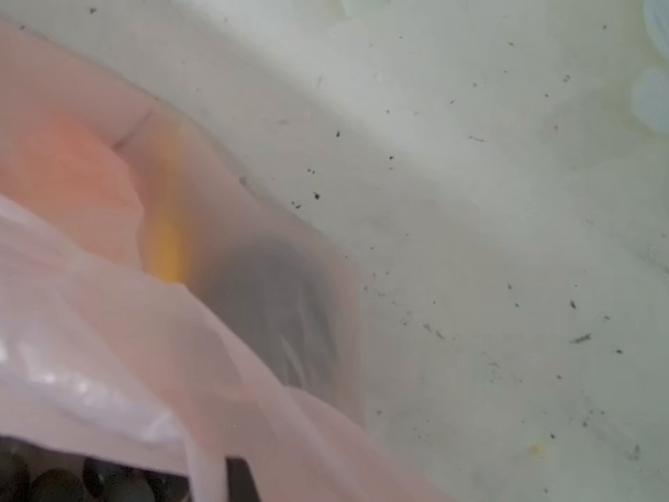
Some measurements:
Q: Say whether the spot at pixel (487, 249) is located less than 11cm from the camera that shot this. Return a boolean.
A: False
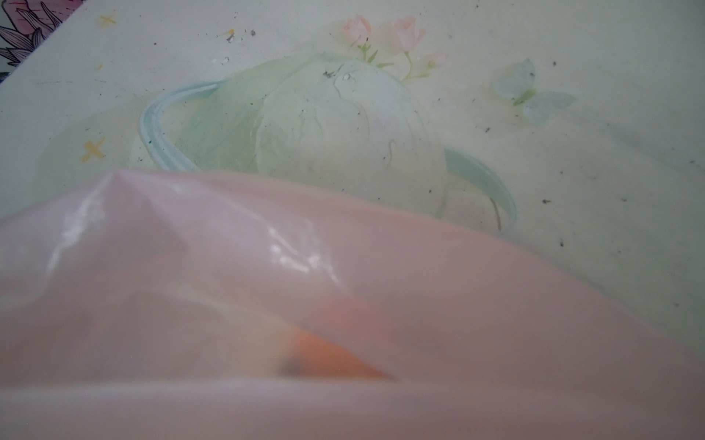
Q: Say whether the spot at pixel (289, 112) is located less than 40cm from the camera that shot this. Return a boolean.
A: True
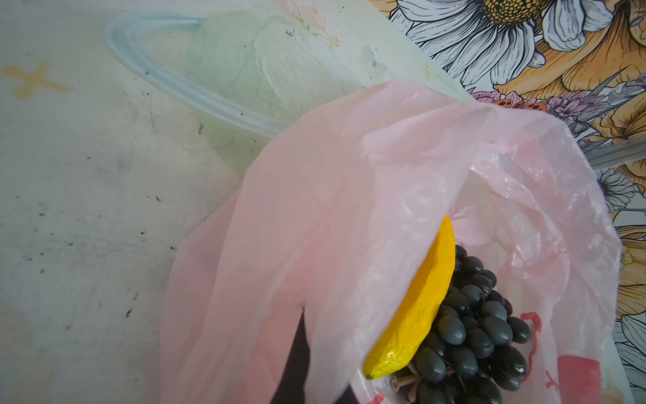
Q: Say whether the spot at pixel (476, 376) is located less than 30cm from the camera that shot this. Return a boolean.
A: True
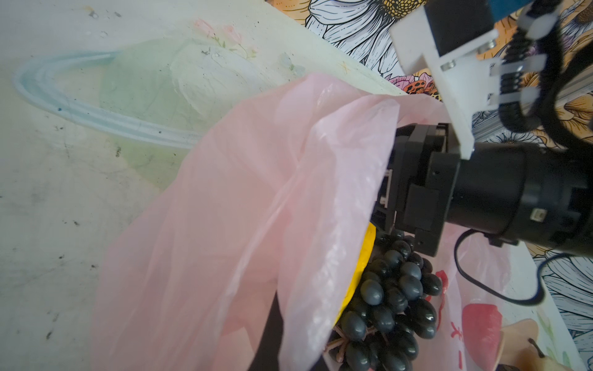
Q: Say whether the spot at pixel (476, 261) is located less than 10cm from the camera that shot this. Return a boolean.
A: False
